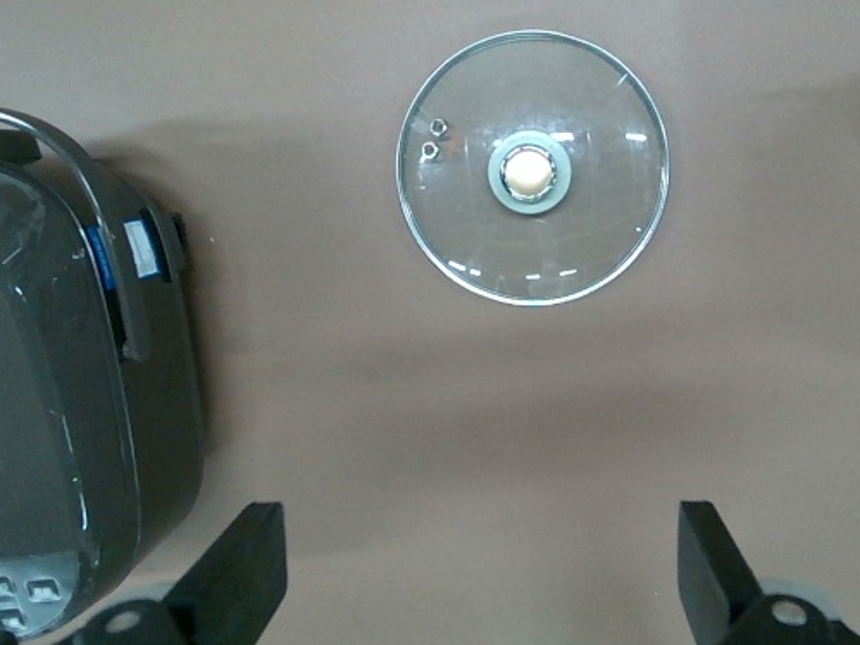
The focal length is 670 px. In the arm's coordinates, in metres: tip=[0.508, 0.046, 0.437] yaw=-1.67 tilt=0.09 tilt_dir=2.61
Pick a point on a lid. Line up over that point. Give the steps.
Lid: pixel (533, 161)
Where the gripper would land: (534, 248)
Error right in the image ≈ 0.002 m
Error up in the image ≈ 0.078 m
Image right, in the arm's axes = (cos(yaw), sin(yaw)) = (cos(-1.67), sin(-1.67)) = (-0.099, -0.995)
Image up, in the arm's axes = (-sin(yaw), cos(yaw)) = (0.995, -0.099)
Move = error right × image right + error up × image up = 0.002 × (-0.099, -0.995) + 0.078 × (0.995, -0.099) = (0.077, -0.010) m
Goal = tip + move = (0.508, 0.046) + (0.077, -0.010) = (0.585, 0.036) m
Length of the move = √(0.077² + (-0.010)²) = 0.078 m
Lined up before the move (within 0.02 m)? 0.078 ≥ 0.02, so no
